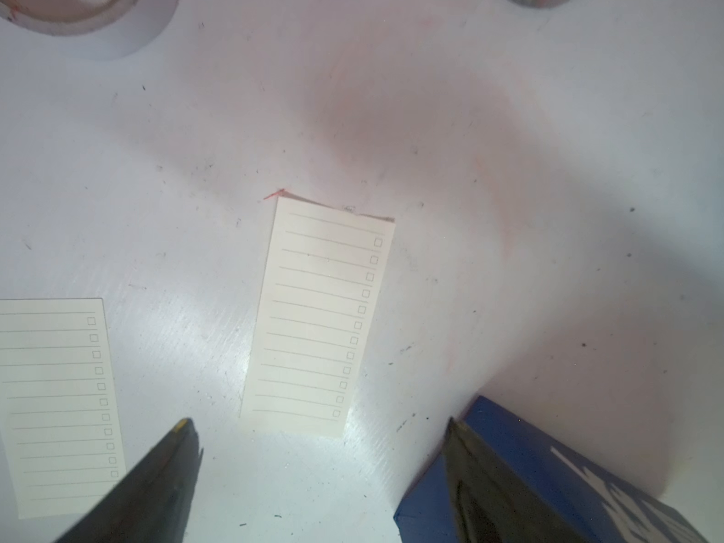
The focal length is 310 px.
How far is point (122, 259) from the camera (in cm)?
17.5
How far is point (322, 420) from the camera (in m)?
0.208
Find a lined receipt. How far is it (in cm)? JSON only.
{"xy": [44, 339], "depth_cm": 18.1}
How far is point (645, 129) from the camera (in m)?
0.188
